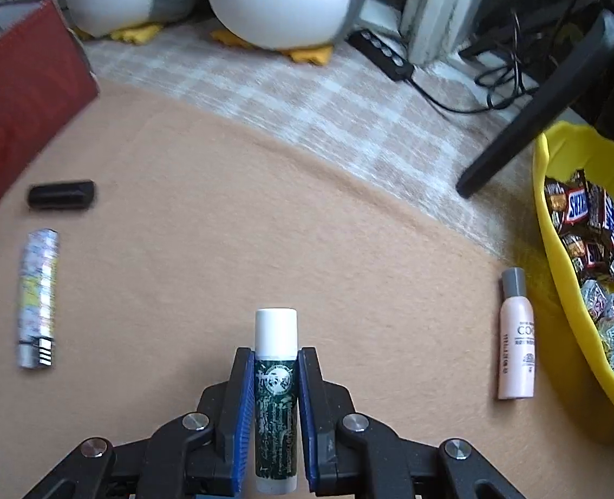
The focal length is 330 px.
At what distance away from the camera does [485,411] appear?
14.7 cm

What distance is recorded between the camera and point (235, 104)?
0.21m

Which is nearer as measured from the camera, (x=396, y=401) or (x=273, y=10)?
(x=396, y=401)

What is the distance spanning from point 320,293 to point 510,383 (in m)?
0.11

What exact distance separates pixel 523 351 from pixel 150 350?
0.19 metres

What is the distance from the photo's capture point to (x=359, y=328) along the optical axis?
0.16 meters

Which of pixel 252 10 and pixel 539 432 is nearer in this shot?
pixel 539 432

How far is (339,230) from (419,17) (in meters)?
0.20

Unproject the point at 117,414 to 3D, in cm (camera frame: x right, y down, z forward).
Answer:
(-9.3, 8.2, 13.2)

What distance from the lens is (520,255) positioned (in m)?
0.19

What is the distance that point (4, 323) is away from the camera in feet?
0.46

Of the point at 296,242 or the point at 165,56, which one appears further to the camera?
the point at 165,56

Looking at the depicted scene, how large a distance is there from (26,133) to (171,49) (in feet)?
0.48

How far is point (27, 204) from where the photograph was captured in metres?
0.17

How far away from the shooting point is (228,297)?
16.1 cm

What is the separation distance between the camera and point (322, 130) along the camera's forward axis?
0.21m

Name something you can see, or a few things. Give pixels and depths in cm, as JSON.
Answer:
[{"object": "short black cap", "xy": [61, 195], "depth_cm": 16.3}, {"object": "lip balm stick", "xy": [275, 399], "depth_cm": 9.7}, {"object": "patterned lighter", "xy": [38, 299], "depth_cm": 14.0}]

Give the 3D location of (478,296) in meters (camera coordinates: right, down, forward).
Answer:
(0.099, 0.025, 0.172)
